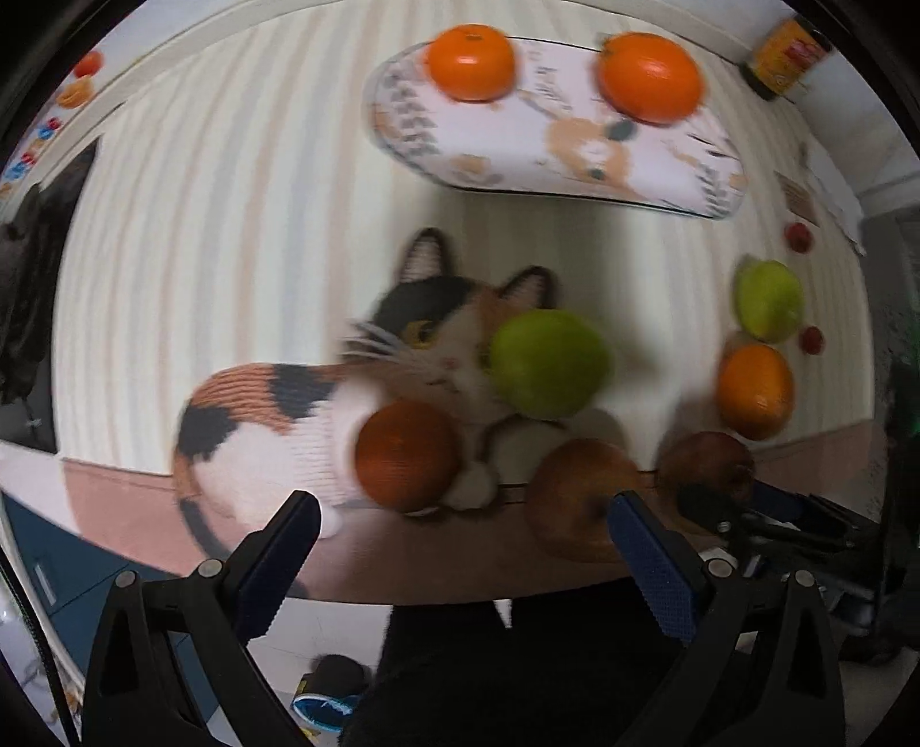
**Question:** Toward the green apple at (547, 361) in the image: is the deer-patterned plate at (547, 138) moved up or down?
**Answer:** down

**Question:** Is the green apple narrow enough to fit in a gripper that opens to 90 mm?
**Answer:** yes

